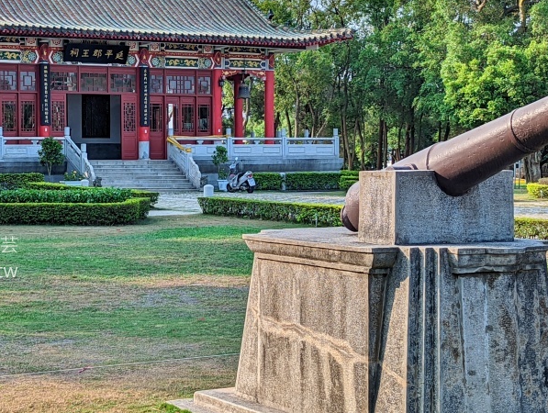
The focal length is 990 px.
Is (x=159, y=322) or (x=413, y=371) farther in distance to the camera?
(x=159, y=322)

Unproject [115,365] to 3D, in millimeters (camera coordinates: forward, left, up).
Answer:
(6802, 1091, -1094)

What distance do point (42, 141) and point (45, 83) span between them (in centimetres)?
372

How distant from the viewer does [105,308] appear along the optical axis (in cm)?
911

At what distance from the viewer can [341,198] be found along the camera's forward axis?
25075mm

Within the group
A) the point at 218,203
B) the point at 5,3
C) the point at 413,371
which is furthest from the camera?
the point at 5,3

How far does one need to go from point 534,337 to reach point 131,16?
1174 inches

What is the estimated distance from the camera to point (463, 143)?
4.85 m

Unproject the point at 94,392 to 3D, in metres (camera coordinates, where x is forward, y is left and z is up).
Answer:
(6.05, 1.10, -1.14)

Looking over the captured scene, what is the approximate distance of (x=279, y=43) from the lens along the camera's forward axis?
111ft

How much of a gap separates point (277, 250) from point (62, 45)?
1094 inches

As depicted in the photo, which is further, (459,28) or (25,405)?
(459,28)

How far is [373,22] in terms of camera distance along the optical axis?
42863mm

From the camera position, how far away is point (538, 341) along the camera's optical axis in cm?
491

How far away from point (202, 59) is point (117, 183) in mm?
7610

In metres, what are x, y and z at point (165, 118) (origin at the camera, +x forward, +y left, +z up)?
(33.63, 3.69, 2.99)

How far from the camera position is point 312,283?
5.09m

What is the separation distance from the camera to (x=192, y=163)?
98.8ft

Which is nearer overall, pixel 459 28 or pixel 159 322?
pixel 159 322

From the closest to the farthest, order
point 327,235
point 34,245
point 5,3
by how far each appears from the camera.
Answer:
1. point 327,235
2. point 34,245
3. point 5,3

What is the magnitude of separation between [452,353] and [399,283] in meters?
0.40

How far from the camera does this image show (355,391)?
15.8 feet

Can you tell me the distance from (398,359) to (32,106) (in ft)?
94.4
